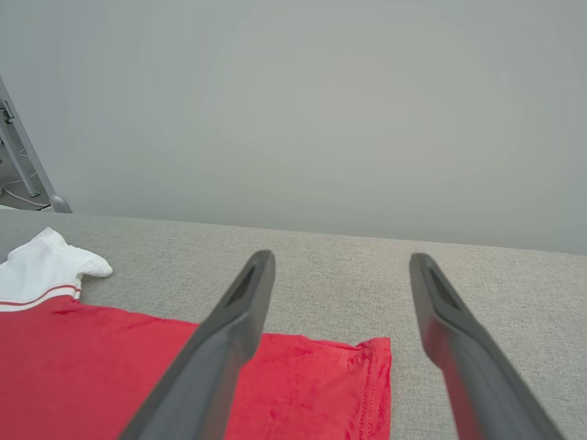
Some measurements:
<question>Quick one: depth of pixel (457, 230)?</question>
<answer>about 56.2 centimeters</answer>
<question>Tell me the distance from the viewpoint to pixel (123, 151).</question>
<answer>about 70.1 centimeters</answer>
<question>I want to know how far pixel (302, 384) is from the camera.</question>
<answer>about 23.5 centimeters</answer>
